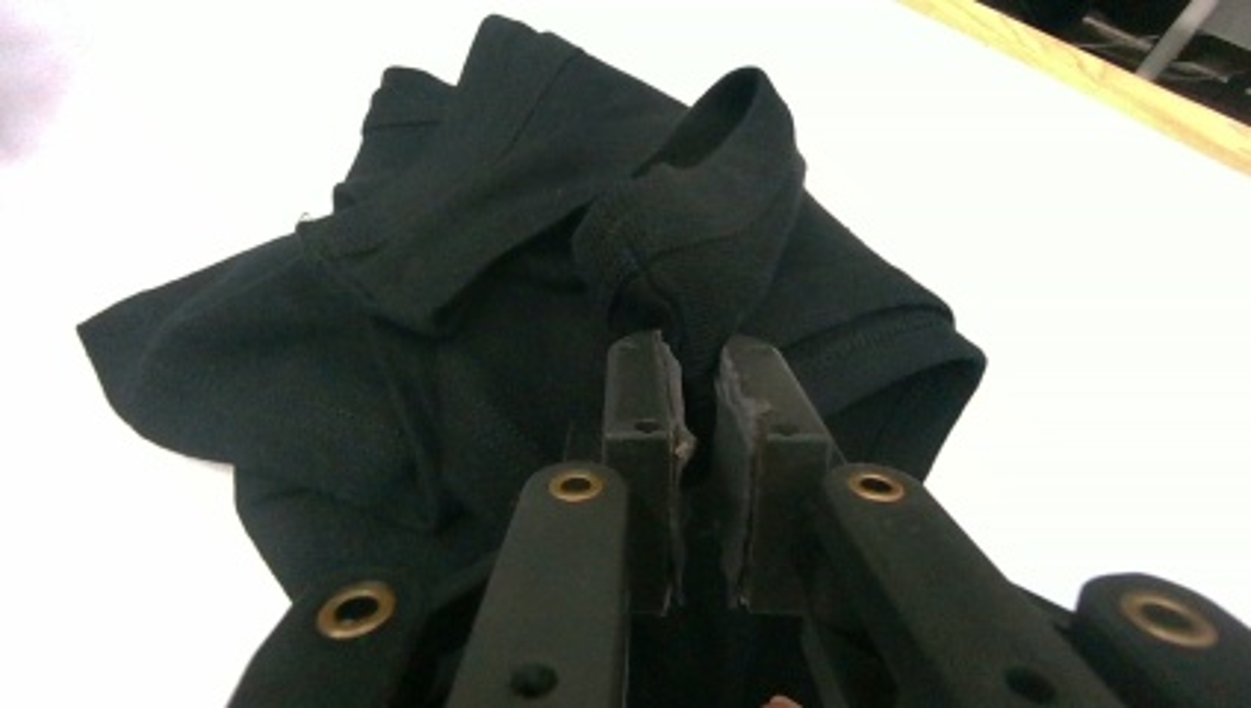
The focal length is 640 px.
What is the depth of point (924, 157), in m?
0.269
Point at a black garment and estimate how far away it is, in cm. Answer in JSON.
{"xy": [367, 361], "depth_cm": 16.3}
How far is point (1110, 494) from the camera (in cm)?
18.1
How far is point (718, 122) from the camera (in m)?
0.178
